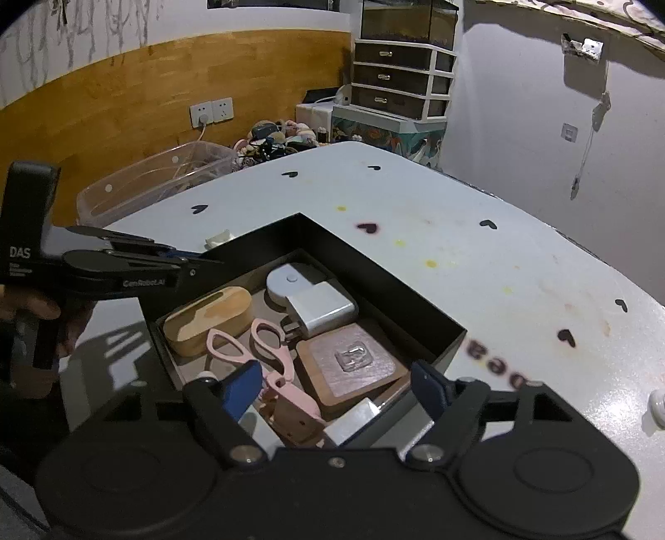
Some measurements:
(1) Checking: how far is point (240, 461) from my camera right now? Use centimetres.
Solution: It's about 5.2 centimetres away.
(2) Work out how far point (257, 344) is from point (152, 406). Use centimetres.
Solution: They're about 18.9 centimetres apart.
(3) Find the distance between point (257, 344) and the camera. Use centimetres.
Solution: Somewhere near 25.8 centimetres.
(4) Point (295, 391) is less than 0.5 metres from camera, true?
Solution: Yes.
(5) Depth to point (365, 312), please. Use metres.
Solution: 0.282 metres or so.
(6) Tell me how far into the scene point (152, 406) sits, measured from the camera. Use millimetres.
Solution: Somewhere near 71 millimetres.
